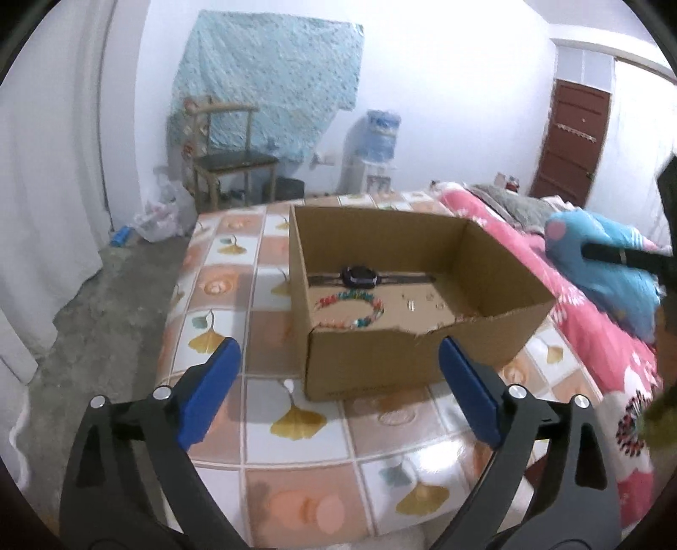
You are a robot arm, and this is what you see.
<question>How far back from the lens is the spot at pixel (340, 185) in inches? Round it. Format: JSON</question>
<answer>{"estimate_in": 80}</answer>
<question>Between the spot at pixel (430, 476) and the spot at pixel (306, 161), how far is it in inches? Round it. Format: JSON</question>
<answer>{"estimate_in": 78}</answer>
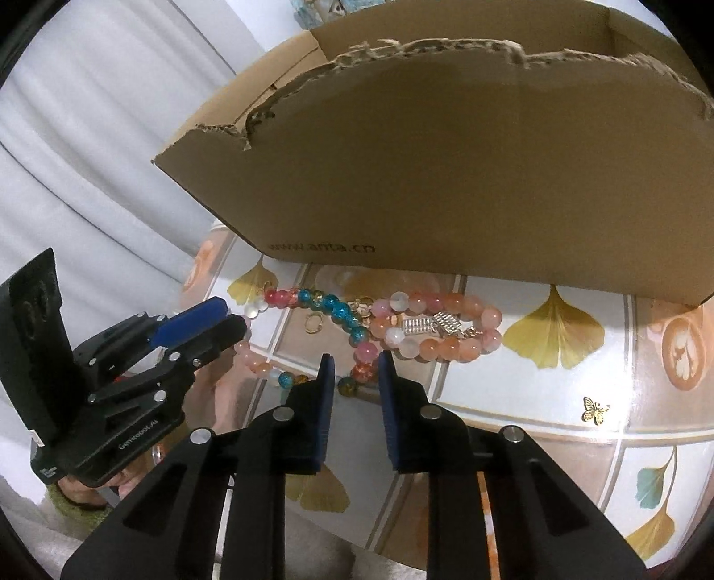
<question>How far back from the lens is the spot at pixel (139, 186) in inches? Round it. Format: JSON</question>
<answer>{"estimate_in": 32}</answer>
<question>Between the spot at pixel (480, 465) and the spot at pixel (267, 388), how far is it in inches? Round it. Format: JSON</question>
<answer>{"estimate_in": 5}</answer>
